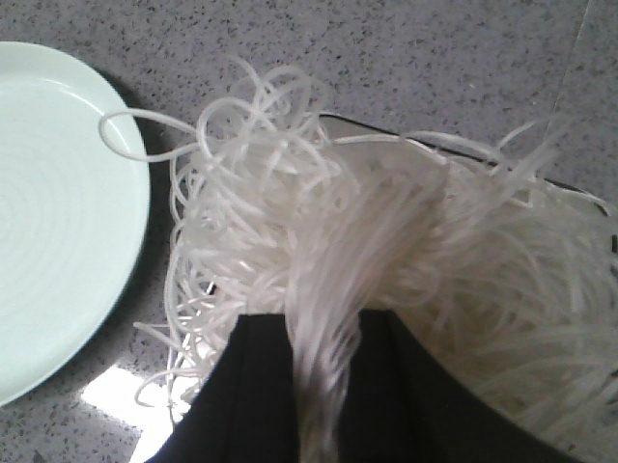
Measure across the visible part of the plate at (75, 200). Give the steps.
True size ~ 14.2 cm
Edges: (74, 59), (74, 353)
Size in pixels = 353 - 59 = 294 px
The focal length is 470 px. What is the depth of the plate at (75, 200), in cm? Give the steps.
Depth = focal length * true size / size in pixels = 470 * 14.2 / 294 = 22.7 cm
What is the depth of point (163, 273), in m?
0.225
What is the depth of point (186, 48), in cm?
26.1
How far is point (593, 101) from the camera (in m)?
0.234
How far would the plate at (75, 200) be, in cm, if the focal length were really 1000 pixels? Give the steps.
Depth = focal length * true size / size in pixels = 1000 * 14.2 / 294 = 48.3 cm
